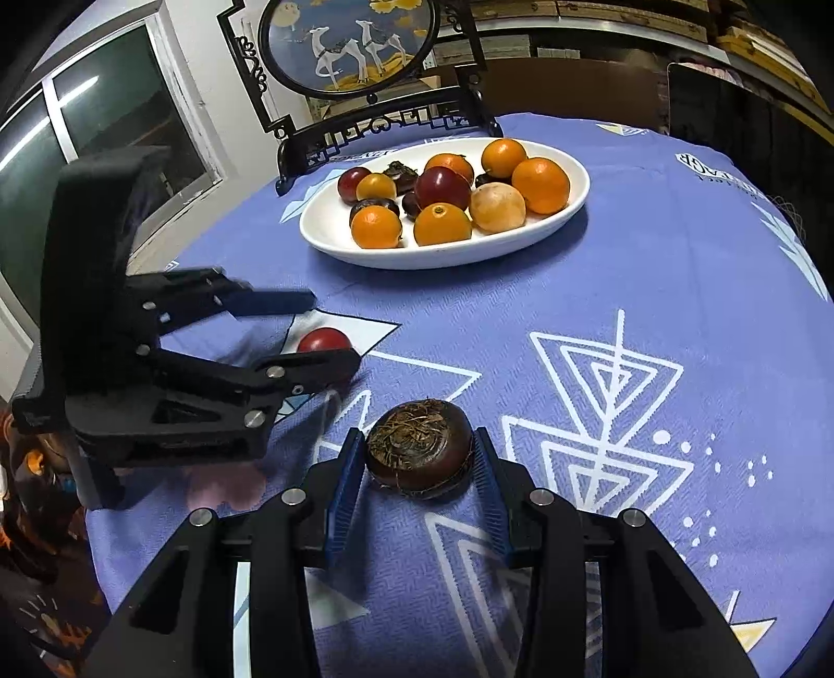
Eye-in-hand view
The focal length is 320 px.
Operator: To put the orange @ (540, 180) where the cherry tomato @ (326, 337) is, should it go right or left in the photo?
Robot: left
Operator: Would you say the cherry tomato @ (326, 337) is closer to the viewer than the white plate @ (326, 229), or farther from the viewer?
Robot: closer
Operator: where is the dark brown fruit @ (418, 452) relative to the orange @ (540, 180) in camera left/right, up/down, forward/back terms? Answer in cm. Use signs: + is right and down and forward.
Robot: (-8.6, 15.8, -8.7)
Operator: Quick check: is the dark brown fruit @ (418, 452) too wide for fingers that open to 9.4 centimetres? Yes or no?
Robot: no
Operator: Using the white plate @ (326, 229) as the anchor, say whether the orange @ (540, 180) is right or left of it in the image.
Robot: right
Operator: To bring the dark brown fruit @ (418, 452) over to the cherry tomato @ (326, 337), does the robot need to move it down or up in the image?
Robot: up
